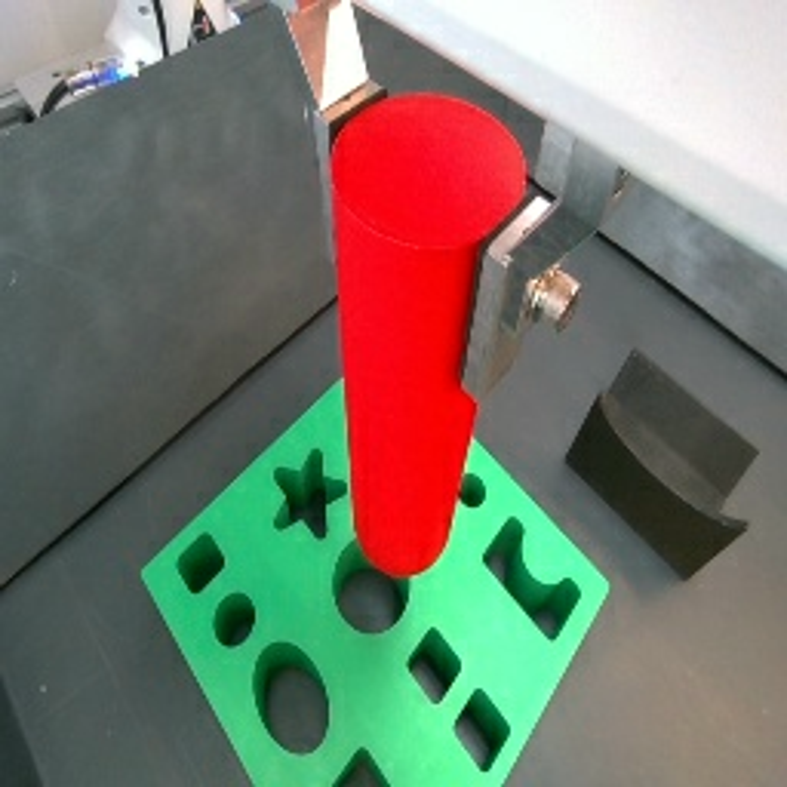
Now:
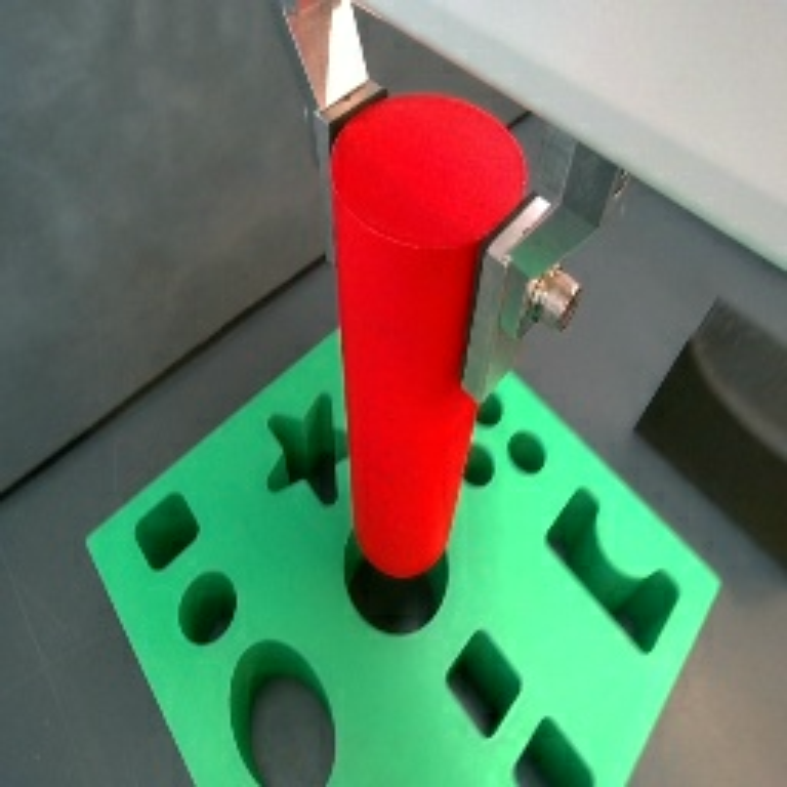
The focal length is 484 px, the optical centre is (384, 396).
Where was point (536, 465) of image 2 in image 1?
[478, 501]
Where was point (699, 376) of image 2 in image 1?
[606, 424]
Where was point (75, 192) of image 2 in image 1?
[113, 290]
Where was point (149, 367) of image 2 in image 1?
[173, 423]
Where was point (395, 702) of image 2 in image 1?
[371, 682]
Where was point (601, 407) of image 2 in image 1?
[538, 442]
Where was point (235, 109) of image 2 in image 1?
[237, 205]
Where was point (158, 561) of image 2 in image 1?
[195, 586]
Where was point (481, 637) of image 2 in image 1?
[433, 633]
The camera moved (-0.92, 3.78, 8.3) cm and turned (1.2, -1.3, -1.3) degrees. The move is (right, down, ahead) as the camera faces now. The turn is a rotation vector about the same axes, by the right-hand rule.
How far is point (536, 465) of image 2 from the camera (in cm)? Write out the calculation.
Match in image 1: (478, 501)
Lens distortion: small, but non-square pixels can throw off triangulation
Depth by eye ≈ 28.4 cm
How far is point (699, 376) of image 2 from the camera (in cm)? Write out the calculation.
Match in image 1: (606, 424)
Lens distortion: small
Without the rotation = (606, 424) rotated by (-1.2, 1.3, 1.3) degrees = (619, 440)
Parallax in x = 619 - 699 = -80 px
Pixels from centre = 619 - 384 = 235 px
Depth = (focal length × move right - pixels from centre × move ahead) / parallax = (484 × (-0.92) - 235 × 8.3) / (-80) = (-445.28 - 1950.5) / (-80) = -2395.78 / (-80) = 29.9 cm
